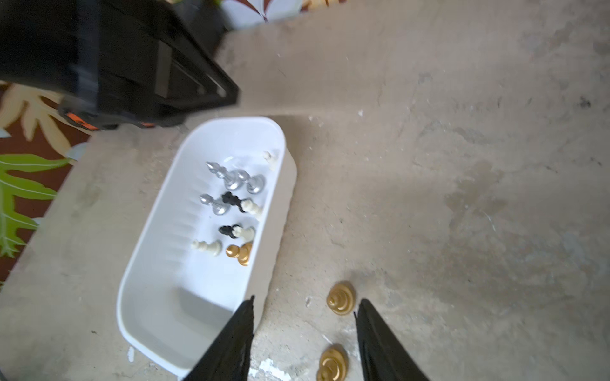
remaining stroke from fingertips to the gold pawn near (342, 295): 78 millimeters
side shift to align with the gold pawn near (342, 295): 35 millimeters to the right
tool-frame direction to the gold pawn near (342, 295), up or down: down
